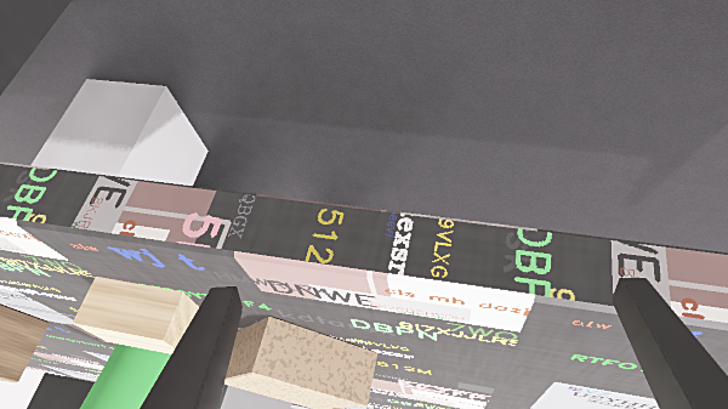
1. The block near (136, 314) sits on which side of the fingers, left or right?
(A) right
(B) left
B
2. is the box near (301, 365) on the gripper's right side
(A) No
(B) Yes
A
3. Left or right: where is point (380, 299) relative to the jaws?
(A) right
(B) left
B
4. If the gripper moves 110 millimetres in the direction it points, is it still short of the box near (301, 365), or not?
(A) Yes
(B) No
B
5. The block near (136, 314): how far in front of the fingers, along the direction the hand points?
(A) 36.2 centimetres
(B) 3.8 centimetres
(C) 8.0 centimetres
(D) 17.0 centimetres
C
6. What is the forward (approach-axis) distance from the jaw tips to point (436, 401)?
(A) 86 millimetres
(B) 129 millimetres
B
